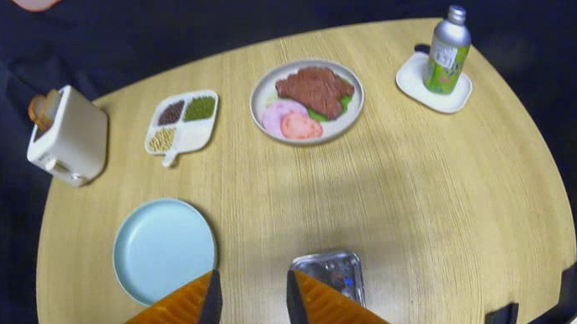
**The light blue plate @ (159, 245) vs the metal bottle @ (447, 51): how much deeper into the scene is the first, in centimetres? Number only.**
5.6

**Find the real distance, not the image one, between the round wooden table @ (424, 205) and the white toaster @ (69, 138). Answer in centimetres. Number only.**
64.8

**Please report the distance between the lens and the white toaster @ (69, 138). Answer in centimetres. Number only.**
42.4

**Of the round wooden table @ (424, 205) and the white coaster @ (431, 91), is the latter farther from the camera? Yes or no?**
yes

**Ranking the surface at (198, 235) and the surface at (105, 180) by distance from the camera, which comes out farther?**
surface at (105, 180)

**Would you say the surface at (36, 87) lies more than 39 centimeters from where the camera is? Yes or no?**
yes

